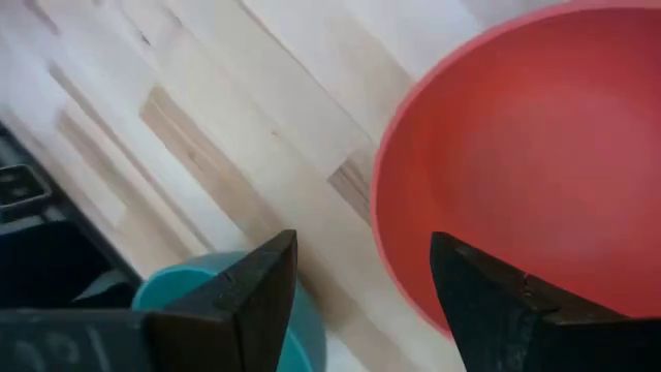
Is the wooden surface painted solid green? No, the wooden surface is a light natural wood color with some darker brown strips.
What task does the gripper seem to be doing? Picking up or placing a cup
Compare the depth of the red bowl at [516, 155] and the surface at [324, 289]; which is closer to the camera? The red bowl at [516, 155].
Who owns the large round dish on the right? I can't tell from the photo who owns it.
